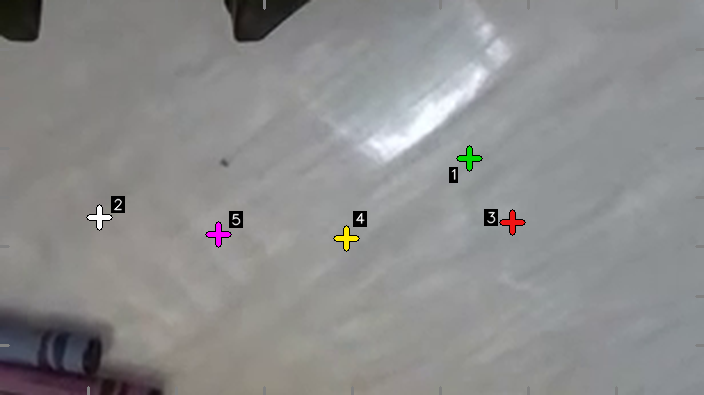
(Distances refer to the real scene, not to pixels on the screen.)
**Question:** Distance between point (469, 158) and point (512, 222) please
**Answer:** 16 mm

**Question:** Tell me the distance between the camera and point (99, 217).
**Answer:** 164 mm

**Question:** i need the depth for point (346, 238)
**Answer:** 164 mm

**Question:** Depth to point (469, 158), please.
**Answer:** 158 mm

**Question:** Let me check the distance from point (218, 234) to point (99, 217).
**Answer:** 28 mm

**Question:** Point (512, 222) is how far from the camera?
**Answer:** 162 mm

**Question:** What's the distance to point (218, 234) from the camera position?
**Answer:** 165 mm

